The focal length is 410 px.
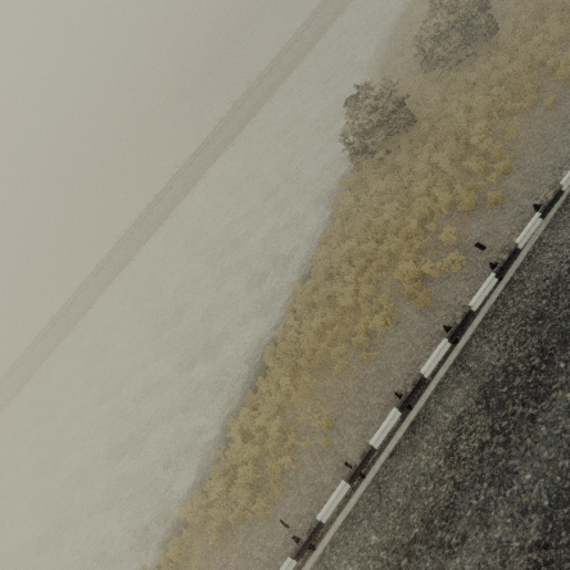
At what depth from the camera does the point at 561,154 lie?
12631 millimetres

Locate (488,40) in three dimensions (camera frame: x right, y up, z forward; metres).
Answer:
(8.46, 10.27, 18.70)

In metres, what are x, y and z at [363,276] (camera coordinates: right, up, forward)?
(2.68, 0.25, 14.68)

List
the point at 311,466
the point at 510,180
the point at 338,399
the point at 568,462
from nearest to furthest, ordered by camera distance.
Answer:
the point at 568,462, the point at 311,466, the point at 338,399, the point at 510,180

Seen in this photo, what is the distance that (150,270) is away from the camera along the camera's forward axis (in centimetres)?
3009

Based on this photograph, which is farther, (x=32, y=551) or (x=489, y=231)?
(x=32, y=551)

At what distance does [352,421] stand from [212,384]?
731cm

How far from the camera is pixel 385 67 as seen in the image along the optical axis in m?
24.2

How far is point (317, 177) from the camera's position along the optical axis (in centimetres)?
2201

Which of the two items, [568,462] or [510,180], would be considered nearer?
[568,462]

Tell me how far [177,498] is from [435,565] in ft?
29.6

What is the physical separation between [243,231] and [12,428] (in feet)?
77.0

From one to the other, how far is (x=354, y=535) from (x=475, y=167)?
11411 mm

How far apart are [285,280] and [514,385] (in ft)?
33.7

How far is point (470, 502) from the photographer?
8141 mm

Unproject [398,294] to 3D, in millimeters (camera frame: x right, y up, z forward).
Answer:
(3417, -331, 12997)

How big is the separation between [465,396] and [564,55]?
12999 millimetres

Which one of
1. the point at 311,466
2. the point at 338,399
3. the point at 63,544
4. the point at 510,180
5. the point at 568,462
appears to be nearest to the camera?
the point at 568,462

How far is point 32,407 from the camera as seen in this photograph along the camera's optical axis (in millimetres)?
28809

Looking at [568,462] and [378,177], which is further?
[378,177]

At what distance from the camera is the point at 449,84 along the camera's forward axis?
17.8 m
